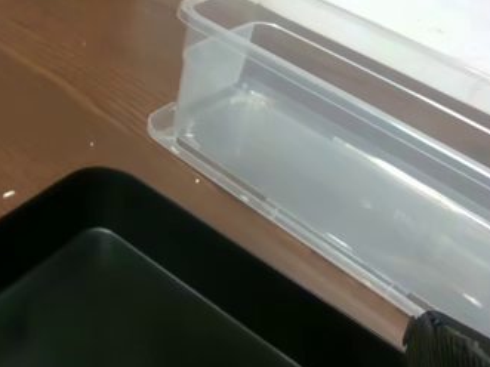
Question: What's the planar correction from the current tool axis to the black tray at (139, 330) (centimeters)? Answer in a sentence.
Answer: The in-plane displacement from the gripper axis to the black tray at (139, 330) amounts to 2.1 centimeters to the left and 10.6 centimeters down.

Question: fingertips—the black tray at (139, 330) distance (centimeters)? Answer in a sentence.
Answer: Right now, the black tray is 15.3 centimeters from the gripper tips.

